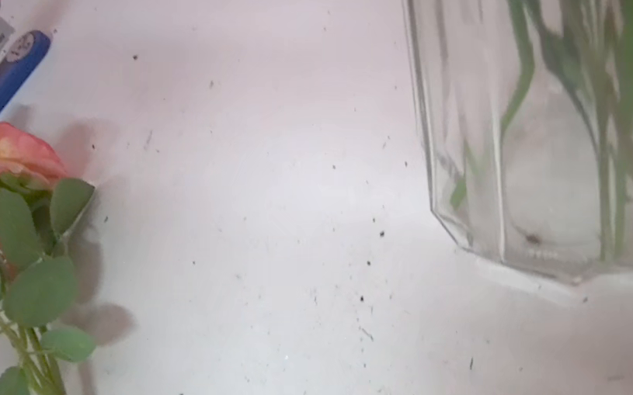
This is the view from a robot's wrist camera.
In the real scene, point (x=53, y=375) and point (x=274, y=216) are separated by 13.6 centimeters, point to point.
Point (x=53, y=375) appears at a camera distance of 28.2 centimeters.
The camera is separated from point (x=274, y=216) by 29.0 centimeters.
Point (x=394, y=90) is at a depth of 29.9 centimeters.
